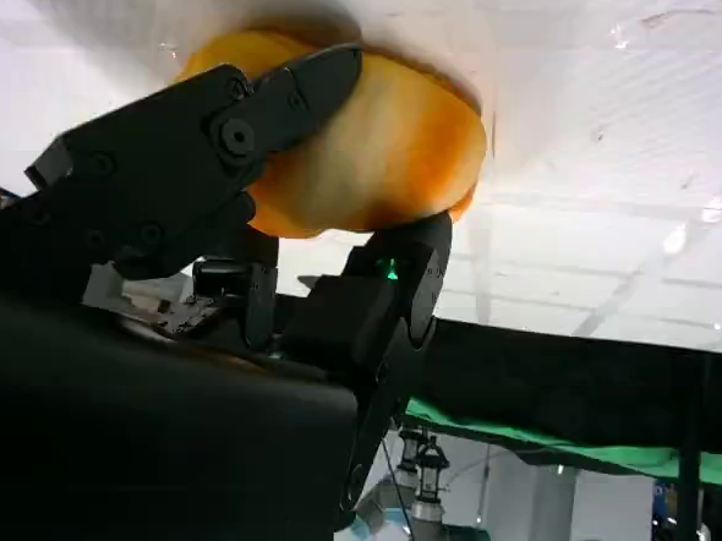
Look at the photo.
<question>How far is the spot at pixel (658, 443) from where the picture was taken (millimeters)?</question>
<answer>Approximately 652 millimeters.</answer>
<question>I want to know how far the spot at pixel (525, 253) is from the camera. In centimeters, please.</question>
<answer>Approximately 26 centimeters.</answer>
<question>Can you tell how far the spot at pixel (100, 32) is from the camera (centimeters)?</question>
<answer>Approximately 15 centimeters.</answer>
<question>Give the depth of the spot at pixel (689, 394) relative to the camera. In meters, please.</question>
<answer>Approximately 0.65 meters.</answer>
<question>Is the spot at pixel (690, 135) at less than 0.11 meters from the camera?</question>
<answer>No.</answer>
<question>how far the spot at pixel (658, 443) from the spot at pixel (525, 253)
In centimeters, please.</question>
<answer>Approximately 56 centimeters.</answer>
